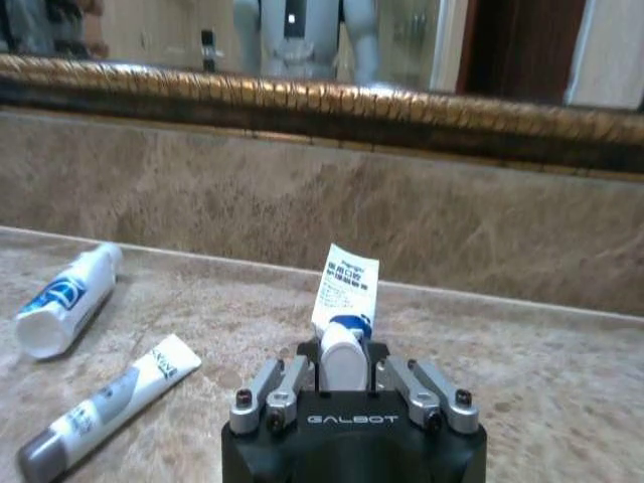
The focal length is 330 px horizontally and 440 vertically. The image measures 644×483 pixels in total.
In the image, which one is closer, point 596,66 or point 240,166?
point 240,166

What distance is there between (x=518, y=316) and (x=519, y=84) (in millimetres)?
908

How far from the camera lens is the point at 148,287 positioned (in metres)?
0.370

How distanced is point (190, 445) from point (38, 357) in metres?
0.149

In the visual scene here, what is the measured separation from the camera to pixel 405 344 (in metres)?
0.320

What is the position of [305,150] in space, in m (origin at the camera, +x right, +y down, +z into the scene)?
(-0.022, -0.089, 0.403)

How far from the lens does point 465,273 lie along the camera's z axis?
0.415m

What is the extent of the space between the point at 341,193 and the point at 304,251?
0.075m

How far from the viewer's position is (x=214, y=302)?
1.165 ft

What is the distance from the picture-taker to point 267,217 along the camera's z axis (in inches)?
16.79

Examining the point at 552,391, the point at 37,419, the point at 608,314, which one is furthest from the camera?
the point at 608,314

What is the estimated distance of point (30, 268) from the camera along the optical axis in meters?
0.383

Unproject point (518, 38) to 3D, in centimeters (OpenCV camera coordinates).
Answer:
(64.7, -51.9, 107.7)

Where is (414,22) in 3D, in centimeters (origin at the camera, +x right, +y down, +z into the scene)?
(53.0, -98.6, 190.8)

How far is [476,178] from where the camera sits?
388 millimetres

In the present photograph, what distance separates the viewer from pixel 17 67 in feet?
1.334

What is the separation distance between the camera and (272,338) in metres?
0.311

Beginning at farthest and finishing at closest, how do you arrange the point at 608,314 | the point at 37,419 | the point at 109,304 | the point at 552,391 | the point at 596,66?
the point at 596,66
the point at 608,314
the point at 109,304
the point at 552,391
the point at 37,419

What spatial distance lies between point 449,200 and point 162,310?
335mm

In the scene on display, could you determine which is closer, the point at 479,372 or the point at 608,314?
the point at 479,372

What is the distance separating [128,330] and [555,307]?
0.485 m

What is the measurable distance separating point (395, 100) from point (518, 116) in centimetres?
13.2
